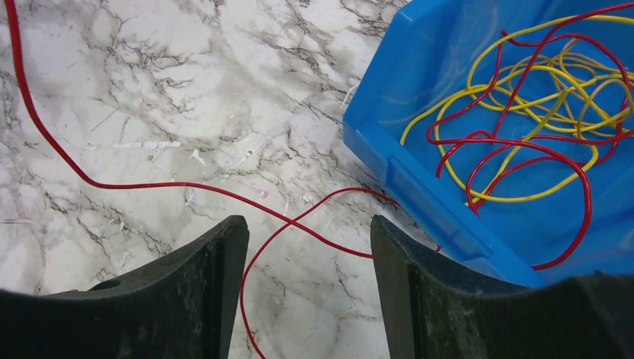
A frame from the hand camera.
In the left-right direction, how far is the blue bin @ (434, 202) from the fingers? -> Right: 6.8 centimeters
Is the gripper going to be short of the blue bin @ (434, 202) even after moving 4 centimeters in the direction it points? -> No
